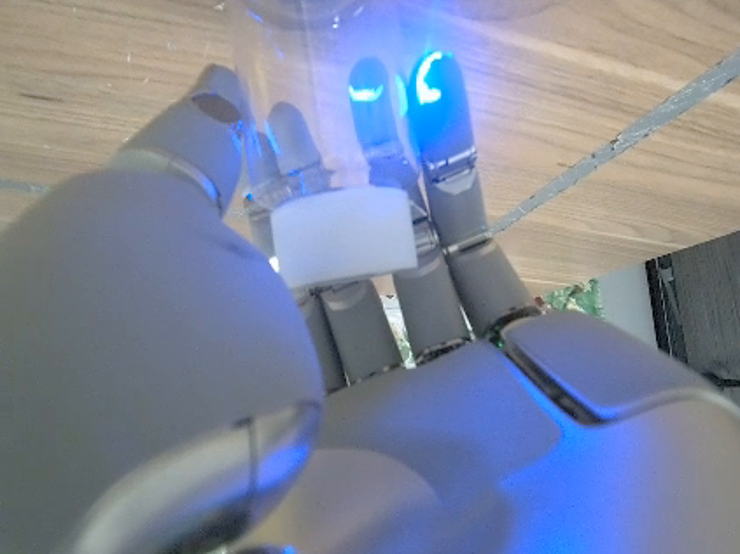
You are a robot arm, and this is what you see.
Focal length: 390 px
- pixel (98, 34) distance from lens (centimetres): 19
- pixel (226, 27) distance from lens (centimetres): 18
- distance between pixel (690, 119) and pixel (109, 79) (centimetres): 34
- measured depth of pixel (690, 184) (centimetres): 30
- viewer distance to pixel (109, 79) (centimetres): 22
